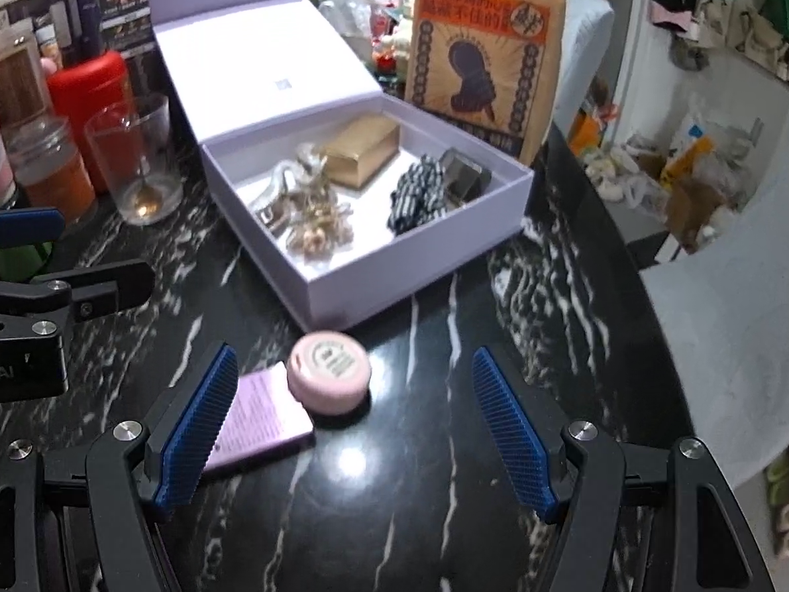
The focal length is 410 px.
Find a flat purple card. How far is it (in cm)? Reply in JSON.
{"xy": [258, 414], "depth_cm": 20.9}
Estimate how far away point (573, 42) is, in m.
0.54
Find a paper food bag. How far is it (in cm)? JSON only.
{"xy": [487, 44], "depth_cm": 35.8}
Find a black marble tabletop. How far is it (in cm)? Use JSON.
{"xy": [430, 514], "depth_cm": 17.7}
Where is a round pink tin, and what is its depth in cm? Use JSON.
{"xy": [329, 370], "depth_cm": 21.7}
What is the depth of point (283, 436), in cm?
19.9
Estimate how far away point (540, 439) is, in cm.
7.3
